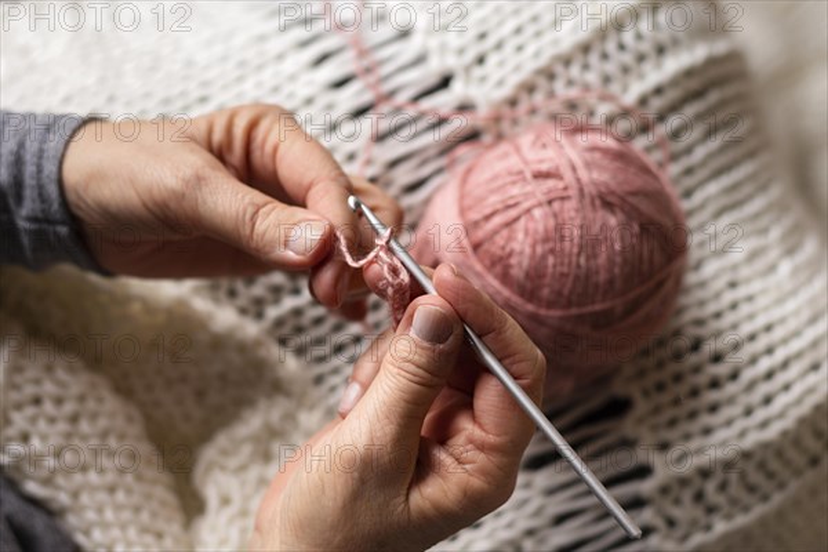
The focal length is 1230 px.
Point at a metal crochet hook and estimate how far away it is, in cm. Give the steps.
Location: (505, 378)
Opposite edges: (351, 196), (638, 536)
Span in pixels = √((638 − 351)² + (536 − 196)²) = 445 px
Physical span ≈ 13.7 cm
Distance = focal length × physical span / span in pixels = 1230 × 13.7 / 445 = 37.9 cm
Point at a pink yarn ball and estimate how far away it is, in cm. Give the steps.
Location: (566, 243)
Opposite edges: (464, 166), (663, 323)
Span in pixels = √((663 − 464)² + (323 − 166)²) = 253 px
Physical span ≈ 9.1 cm
Distance = focal length × physical span / span in pixels = 1230 × 9.1 / 253 = 44.2 cm
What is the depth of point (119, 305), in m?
0.50
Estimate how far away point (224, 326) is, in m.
0.50
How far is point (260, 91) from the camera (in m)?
0.50
